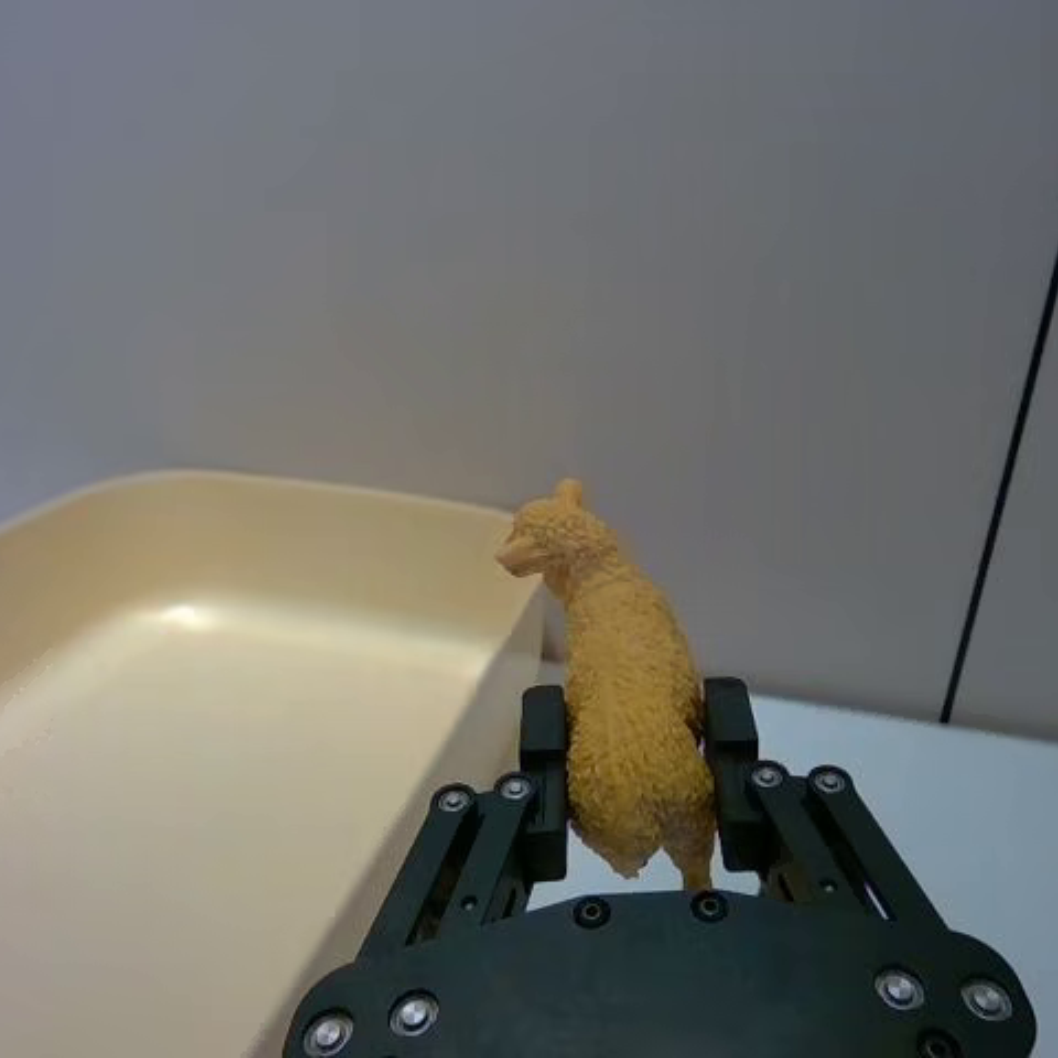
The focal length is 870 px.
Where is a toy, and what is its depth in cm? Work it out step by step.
Location: (631, 686)
Endpoints: (566, 703), (696, 667)
Apparent span = sqrt((696 - 566)^2 + (703 - 667)^2) = 135 px
True span ≈ 2.6 cm
Distance from the camera = focal length * true span / apparent span = 870 * 2.6 / 135 = 16.8 cm
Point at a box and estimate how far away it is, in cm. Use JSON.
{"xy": [69, 662], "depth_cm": 41.5}
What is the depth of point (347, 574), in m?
0.45
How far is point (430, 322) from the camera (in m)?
0.40
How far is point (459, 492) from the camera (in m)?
0.43
